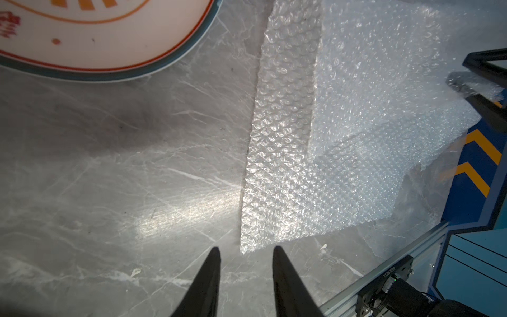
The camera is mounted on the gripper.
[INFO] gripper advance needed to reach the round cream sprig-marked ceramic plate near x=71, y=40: 5.3 cm.
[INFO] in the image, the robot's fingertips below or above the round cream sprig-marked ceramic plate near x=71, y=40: Below.
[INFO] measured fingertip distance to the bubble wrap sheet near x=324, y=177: 17.1 cm.
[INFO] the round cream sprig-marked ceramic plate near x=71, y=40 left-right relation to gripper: Left.
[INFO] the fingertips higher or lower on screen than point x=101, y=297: Higher.
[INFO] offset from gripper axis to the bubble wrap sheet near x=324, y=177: 10.0 cm to the right, then 4.0 cm down.
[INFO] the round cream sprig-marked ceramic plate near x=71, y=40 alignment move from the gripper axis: 9.8 cm to the left, then 9.7 cm up.
